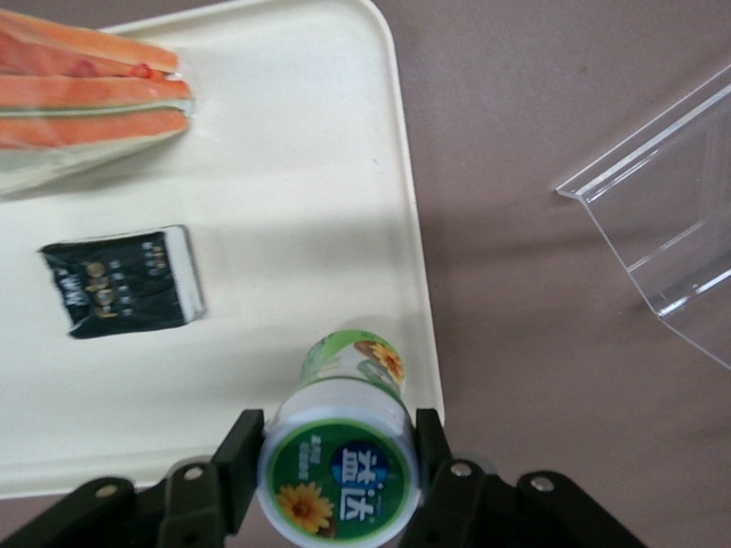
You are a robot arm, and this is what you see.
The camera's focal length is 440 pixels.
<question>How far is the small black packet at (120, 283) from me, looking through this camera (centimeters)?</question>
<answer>Its depth is about 23.3 cm.</answer>
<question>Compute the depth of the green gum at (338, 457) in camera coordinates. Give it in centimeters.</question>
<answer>13.9 cm.</answer>
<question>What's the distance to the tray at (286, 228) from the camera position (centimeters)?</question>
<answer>Its depth is about 25.0 cm.</answer>
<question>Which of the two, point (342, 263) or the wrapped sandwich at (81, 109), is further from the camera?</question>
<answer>That would be point (342, 263).</answer>
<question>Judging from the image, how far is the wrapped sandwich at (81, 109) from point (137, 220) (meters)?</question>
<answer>They're about 0.081 m apart.</answer>
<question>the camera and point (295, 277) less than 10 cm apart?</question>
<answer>nope</answer>
